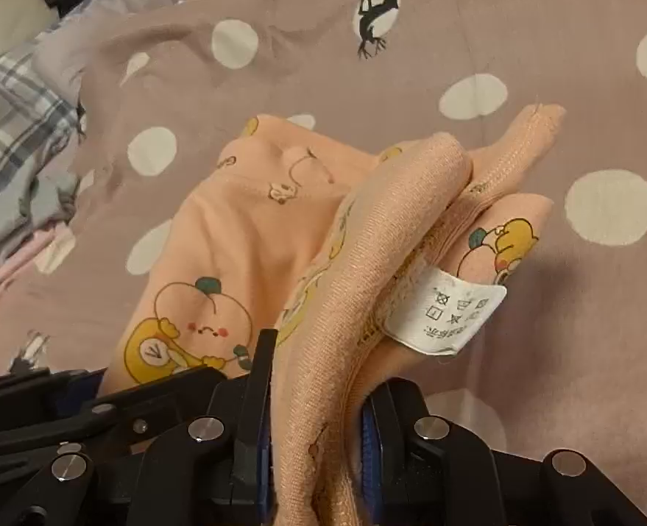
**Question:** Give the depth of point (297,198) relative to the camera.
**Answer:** approx. 7.4in

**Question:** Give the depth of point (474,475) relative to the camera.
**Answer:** approx. 2.7in

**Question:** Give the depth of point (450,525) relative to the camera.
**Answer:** approx. 2.3in

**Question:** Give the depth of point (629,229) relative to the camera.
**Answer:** approx. 9.1in

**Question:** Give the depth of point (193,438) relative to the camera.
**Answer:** approx. 3.1in

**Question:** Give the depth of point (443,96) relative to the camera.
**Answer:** approx. 15.8in

